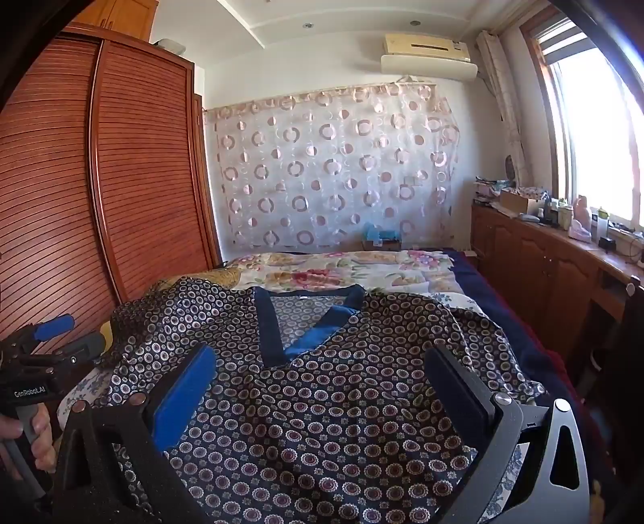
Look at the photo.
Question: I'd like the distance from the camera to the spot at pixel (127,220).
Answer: 80.9 cm

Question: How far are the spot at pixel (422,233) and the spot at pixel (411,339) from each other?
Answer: 209.1 cm

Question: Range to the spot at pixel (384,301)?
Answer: 39.7 cm

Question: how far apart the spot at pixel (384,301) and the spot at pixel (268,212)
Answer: 210.8 cm

